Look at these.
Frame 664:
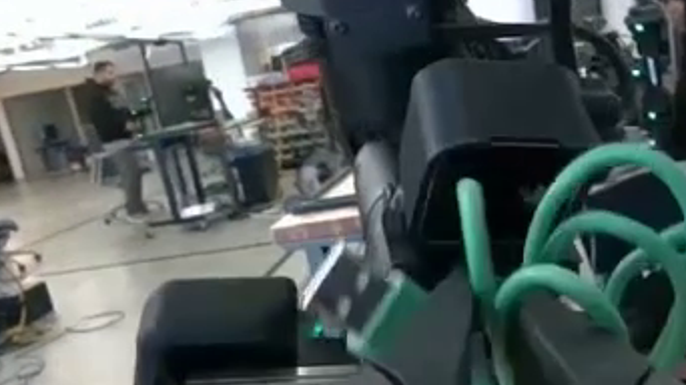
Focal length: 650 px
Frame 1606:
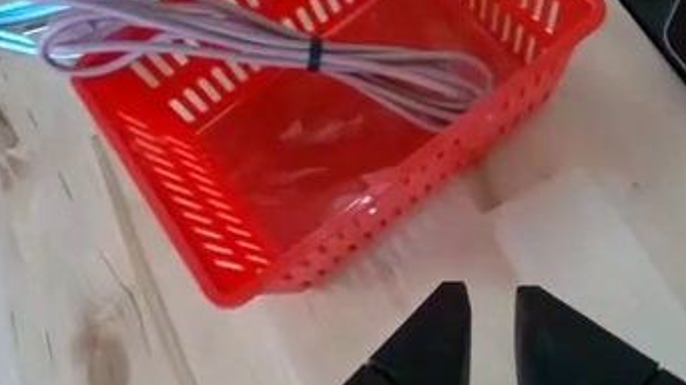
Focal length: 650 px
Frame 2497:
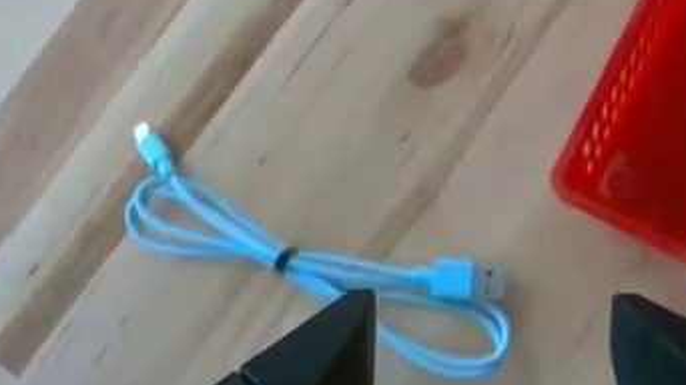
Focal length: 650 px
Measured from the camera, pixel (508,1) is 0.27 m away.
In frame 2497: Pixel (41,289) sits 0.30 m from the camera.
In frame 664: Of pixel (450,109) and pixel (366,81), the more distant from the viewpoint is pixel (366,81).
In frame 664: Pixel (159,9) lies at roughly 5.30 m from the camera.
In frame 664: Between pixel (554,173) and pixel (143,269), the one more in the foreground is pixel (554,173).
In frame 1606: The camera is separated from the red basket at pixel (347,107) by 0.28 m.
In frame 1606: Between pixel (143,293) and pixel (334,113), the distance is 0.11 m.
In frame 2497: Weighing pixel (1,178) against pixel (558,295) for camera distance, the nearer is pixel (558,295).
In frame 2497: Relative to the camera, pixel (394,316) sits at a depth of 0.26 m.
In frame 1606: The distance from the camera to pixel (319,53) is 0.23 m.
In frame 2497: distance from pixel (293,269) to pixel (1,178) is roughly 0.14 m
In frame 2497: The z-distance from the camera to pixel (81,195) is 0.30 m.
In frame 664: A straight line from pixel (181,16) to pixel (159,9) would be 0.17 m long.
